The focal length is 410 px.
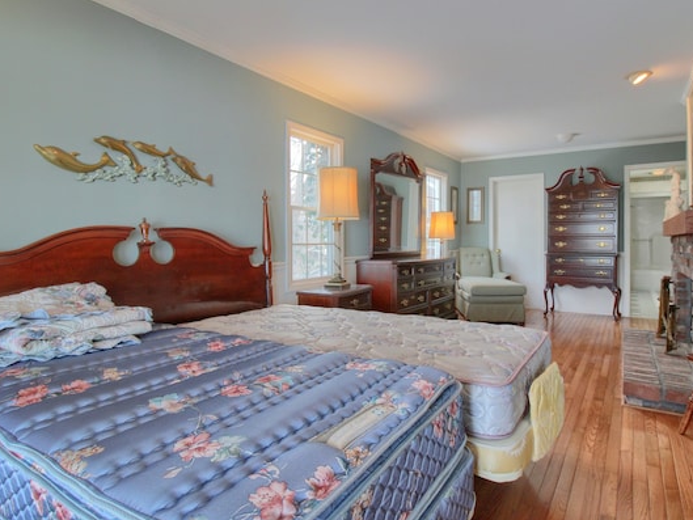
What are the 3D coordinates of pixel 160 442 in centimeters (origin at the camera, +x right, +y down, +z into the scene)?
(-38, 38, 87)

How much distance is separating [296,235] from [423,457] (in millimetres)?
2617

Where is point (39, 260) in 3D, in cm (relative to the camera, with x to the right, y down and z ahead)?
(-142, 0, 198)

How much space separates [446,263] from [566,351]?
1513 millimetres

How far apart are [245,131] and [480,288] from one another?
3403mm

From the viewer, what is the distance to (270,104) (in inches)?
126

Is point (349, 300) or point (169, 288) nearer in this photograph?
point (169, 288)

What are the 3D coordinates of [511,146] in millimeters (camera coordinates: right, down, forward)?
(2351, -1623, 5746)

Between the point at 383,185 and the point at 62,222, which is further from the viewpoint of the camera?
the point at 383,185

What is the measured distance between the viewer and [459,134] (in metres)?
5.11

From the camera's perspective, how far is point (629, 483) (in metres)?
1.81

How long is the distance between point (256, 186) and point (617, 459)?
2760 mm

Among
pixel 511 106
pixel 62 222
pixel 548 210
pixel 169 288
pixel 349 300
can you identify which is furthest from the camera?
pixel 548 210

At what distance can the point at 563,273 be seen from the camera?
222 inches

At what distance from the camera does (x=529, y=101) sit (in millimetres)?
3851

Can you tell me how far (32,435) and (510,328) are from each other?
1.91 meters

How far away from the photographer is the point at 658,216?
8325 mm

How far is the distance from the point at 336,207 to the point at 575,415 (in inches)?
86.4

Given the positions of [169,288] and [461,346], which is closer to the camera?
[461,346]

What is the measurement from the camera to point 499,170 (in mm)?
6360

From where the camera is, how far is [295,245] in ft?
11.5

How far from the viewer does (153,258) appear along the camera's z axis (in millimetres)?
2408

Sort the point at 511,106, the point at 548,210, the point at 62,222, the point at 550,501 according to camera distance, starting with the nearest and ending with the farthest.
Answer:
the point at 550,501 < the point at 62,222 < the point at 511,106 < the point at 548,210
